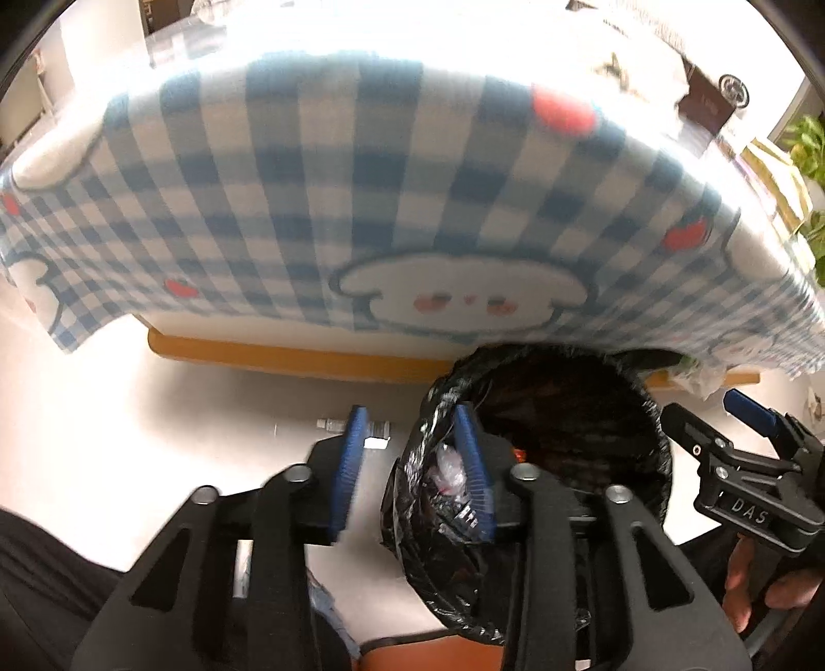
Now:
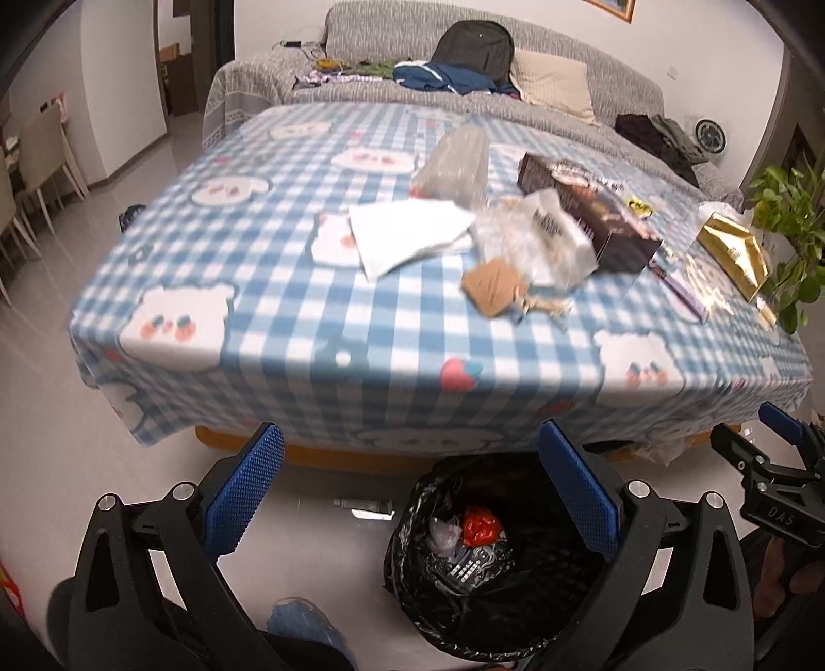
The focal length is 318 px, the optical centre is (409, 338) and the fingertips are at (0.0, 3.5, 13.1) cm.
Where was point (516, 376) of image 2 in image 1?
[655, 136]
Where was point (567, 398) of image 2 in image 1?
[707, 217]
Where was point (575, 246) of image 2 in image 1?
[662, 59]
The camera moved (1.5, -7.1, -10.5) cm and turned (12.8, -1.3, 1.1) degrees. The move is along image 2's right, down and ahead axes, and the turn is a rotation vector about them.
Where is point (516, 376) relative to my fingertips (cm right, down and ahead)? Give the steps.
In image 1: (655, 136)
Lens distortion: too large to triangulate
Depth by eye ~ 17.7 cm
Right of the camera ~ 6.2 cm
Down from the camera ~ 2.2 cm
From the fingertips = (right, down, depth) - fingertips = (6.2, 2.2, 17.7) - (0.0, 3.5, 13.1) = (6.2, -1.3, 4.6) cm
Between the fingers? no
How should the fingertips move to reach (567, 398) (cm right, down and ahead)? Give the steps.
In image 1: (707, 217)
Lens distortion: too large to triangulate
Depth by eye ~ 18.6 cm
Right of the camera ~ 10.3 cm
Down from the camera ~ 3.8 cm
From the fingertips = (right, down, depth) - fingertips = (10.3, 3.8, 18.6) - (0.0, 3.5, 13.1) = (10.3, 0.3, 5.5) cm
Between the fingers? no
